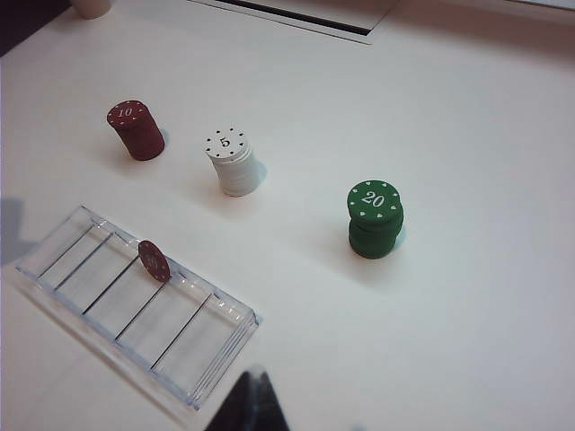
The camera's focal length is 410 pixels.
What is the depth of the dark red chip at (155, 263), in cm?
33.3
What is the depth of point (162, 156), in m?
0.45
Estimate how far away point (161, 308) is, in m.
0.34
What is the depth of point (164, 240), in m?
0.38
